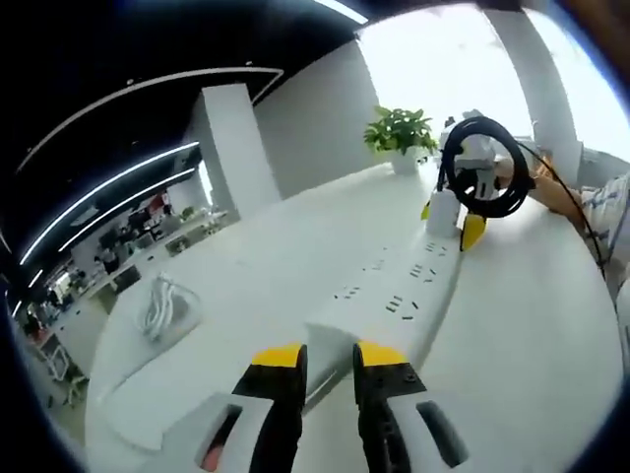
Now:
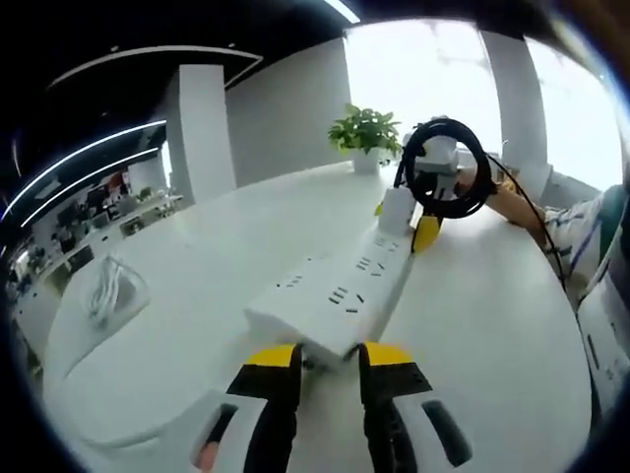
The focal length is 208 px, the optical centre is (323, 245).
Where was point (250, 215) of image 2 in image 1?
[298, 227]
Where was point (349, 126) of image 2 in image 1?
[383, 128]
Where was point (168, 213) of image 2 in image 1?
[214, 230]
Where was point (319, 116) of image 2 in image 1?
[350, 121]
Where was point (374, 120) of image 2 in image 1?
[406, 119]
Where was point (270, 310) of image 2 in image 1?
[329, 323]
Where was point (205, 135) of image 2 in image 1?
[240, 152]
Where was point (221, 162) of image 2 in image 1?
[261, 176]
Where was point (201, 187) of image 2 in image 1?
[243, 203]
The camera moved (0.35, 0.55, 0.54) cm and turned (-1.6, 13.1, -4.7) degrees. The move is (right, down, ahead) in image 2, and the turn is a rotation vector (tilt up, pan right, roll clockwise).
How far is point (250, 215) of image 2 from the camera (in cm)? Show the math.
Same point in image 1: (298, 227)
Lens distortion: small
Without the rotation = (298, 227) rotated by (1.6, -13.1, 4.7) degrees = (249, 216)
Parallax in x = 249 - 250 = -1 px, too small to triangulate
Depth ~ 45.2 cm
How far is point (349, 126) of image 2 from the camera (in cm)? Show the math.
Same point in image 1: (383, 128)
Lens distortion: too large to triangulate
Depth ~ 88.6 cm
